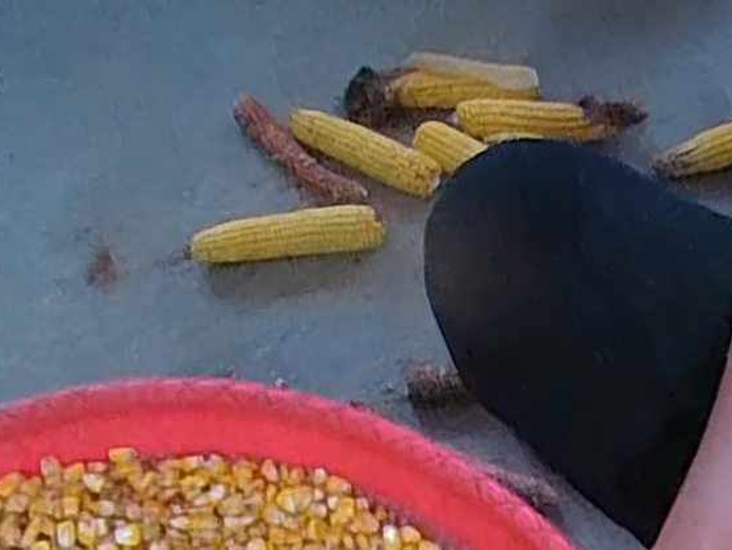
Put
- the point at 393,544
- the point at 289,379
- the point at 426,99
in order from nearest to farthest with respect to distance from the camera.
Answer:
the point at 393,544 < the point at 289,379 < the point at 426,99

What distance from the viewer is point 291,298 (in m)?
0.93

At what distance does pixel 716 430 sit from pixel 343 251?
648 millimetres

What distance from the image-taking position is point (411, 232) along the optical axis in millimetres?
915

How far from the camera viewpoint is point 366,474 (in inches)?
15.22

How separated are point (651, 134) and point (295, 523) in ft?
2.61

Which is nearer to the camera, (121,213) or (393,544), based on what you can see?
(393,544)

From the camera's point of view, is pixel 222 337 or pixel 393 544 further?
pixel 222 337

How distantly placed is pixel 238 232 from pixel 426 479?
1.931 feet

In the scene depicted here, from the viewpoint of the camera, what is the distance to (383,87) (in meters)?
1.02

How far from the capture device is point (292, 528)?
38.8 centimetres

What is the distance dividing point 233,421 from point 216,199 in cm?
63.2

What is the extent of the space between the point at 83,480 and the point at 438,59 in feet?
2.39

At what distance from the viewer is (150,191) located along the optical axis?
0.97 meters

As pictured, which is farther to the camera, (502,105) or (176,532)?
(502,105)

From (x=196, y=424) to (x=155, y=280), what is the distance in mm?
559

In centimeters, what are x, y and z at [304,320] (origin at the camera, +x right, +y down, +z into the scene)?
(-6.4, 4.7, 90.7)

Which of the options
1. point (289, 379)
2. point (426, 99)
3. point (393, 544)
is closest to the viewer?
point (393, 544)

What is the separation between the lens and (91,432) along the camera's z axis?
0.40m

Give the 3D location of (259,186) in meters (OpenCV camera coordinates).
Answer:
(-0.121, -0.101, 0.989)

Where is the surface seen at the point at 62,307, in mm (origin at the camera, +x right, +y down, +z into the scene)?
(-319, 34, 924)

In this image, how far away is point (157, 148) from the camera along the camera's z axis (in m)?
0.94

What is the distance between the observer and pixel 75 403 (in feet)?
1.25
